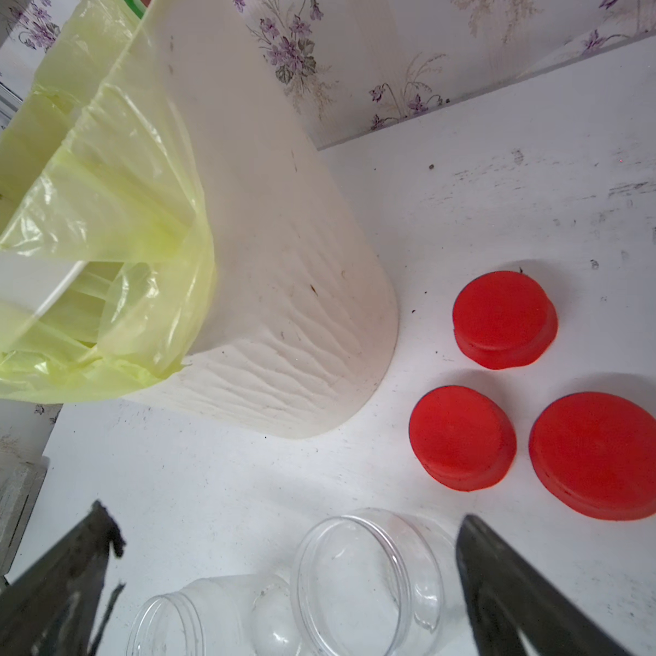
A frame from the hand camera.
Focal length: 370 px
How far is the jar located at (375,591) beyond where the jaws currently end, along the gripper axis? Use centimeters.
4.3 cm
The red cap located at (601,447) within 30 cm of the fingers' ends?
yes
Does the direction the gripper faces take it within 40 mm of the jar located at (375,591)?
no
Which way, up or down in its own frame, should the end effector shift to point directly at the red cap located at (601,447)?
down
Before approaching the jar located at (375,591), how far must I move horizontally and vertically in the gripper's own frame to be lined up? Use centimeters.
right 4.5 cm, then down 9.8 cm
